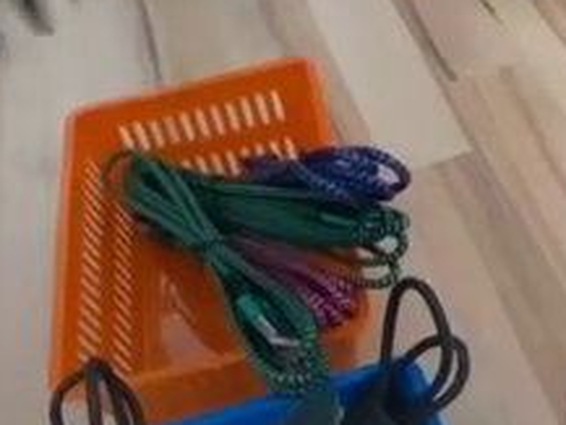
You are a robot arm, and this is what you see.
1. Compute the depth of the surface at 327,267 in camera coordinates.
About 29.2 centimetres from the camera.
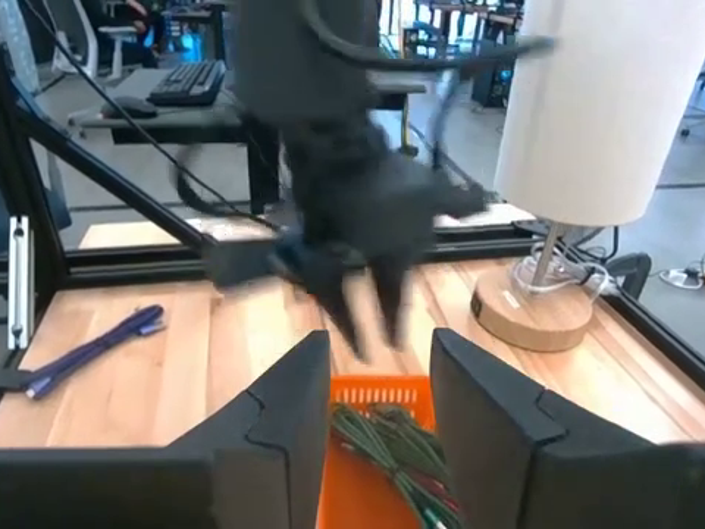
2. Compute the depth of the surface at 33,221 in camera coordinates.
About 54.9 centimetres from the camera.
